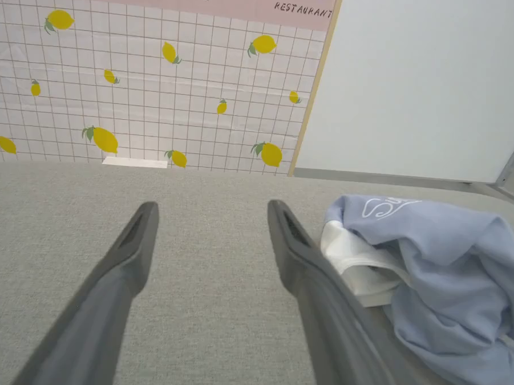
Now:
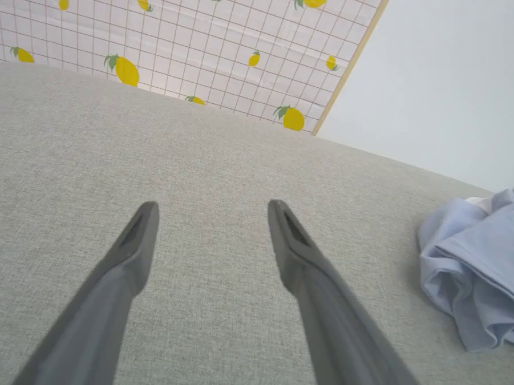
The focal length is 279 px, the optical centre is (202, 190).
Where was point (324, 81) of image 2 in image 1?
[291, 114]
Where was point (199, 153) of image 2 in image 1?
[175, 230]
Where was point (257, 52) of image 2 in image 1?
[223, 100]
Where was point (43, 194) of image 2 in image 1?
[24, 316]
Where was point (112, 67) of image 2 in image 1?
[90, 138]
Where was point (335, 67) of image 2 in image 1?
[298, 99]
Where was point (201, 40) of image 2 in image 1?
[169, 99]
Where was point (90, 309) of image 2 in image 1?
on the gripper
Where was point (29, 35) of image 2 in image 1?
[7, 123]
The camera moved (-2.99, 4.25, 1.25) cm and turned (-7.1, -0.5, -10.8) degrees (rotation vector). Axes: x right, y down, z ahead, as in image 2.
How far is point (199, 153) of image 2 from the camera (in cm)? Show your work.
In image 1: (175, 230)
Lens distortion: small
Corrected for the turn = (175, 230) rotated by (7.1, 0.5, 10.8) degrees = (174, 190)
Disparity in y = 190 - 153 = 37 px
Pixels from centre = 190 - 190 = 0 px
Depth = (focal length × move down - pixels from centre × move ahead) / disparity = (279 × 4.25 - 0 × 1.25) / 37 = (1185.75 - 0) / 37 = 1185.75 / 37 = 32.0 cm
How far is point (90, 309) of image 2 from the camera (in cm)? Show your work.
In image 1: it moves with the camera, so can't triangulate
Depth by eye ≈ 6.4 cm
